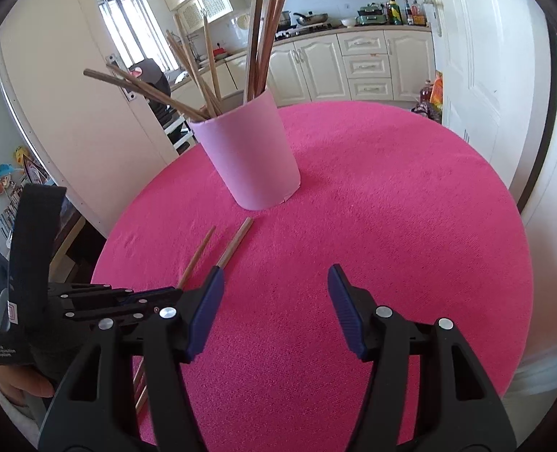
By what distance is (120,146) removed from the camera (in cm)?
38.2

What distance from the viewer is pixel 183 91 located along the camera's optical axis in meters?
1.52

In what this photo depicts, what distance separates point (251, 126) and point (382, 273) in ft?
0.50

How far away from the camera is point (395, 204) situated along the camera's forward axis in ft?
0.60

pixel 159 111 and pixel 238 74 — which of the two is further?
pixel 238 74

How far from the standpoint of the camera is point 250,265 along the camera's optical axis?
0.639 feet

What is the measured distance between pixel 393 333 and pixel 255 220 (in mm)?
180

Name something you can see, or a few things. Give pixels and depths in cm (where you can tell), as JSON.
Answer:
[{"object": "holder", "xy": [255, 152], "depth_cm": 18.2}, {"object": "white door", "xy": [58, 109]}]

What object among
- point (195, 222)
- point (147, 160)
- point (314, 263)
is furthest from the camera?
point (147, 160)

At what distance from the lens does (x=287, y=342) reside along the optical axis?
0.466ft

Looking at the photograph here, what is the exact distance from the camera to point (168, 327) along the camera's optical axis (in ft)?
0.23

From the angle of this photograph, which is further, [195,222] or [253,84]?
[195,222]

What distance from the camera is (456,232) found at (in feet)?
0.47

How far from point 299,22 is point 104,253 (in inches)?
89.63

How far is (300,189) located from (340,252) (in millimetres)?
90

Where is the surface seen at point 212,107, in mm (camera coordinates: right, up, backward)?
(-64, 114, -189)

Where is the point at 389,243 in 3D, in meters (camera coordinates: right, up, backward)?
(0.089, -0.015, -0.164)

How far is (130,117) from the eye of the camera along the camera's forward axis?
387 mm
